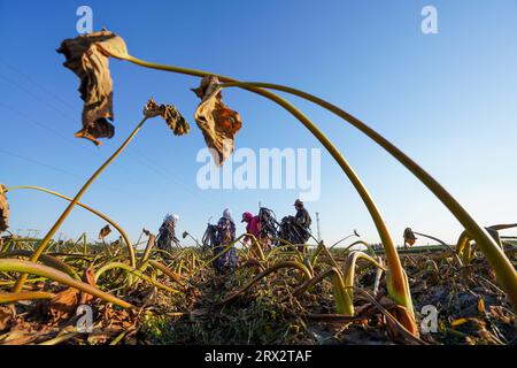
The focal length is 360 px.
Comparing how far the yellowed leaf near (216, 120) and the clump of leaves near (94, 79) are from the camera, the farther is the yellowed leaf.
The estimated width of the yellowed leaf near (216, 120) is 83 mm.
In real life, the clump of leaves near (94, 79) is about 171 mm long.
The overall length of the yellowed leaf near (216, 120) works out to 173 mm.
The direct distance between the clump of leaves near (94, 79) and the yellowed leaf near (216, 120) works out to 236 mm.
